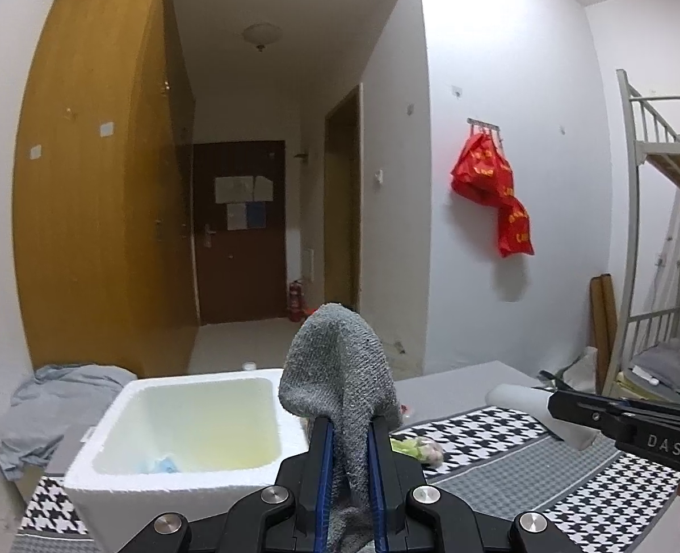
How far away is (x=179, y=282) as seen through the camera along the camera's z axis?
2.603 m

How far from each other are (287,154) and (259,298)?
1678mm

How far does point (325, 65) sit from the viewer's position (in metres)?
2.810

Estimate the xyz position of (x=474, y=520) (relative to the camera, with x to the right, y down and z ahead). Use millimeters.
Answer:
(29, 50, 56)

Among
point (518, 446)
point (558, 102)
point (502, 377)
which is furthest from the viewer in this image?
point (558, 102)

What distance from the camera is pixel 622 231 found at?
1.870 metres

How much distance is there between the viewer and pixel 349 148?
2.744m

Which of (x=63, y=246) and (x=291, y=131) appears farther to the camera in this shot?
(x=291, y=131)

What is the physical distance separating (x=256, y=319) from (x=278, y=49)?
286.6 centimetres

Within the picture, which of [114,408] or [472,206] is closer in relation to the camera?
[114,408]

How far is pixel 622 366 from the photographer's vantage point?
3.939ft

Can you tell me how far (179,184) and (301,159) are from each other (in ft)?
4.951

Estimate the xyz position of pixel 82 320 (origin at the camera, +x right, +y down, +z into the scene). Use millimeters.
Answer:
(-1080, 133, 1165)

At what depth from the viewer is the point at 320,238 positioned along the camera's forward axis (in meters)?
3.138

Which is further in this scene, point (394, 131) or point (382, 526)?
point (394, 131)

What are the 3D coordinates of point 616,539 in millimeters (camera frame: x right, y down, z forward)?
(310, 270, 207)

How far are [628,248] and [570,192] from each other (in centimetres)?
79.9

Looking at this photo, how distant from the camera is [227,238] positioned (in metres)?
3.739

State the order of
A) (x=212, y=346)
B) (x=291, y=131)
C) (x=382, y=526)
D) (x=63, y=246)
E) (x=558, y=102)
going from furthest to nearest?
(x=291, y=131)
(x=212, y=346)
(x=558, y=102)
(x=63, y=246)
(x=382, y=526)

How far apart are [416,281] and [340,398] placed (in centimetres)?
155.4

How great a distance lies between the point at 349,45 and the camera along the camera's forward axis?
2276mm

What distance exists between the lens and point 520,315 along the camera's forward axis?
1.724 metres

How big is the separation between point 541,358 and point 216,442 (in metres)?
2.068
